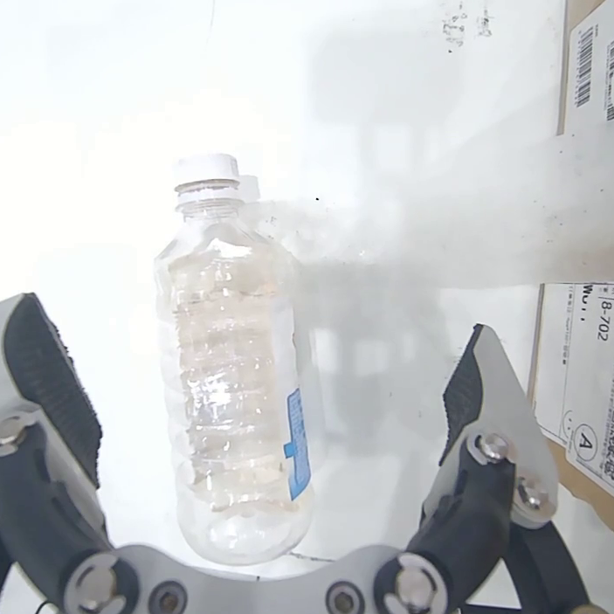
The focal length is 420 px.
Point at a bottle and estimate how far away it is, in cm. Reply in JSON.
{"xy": [224, 283], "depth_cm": 17.1}
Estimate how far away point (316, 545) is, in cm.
24.5
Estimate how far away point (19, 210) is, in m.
0.24
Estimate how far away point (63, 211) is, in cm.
23.4
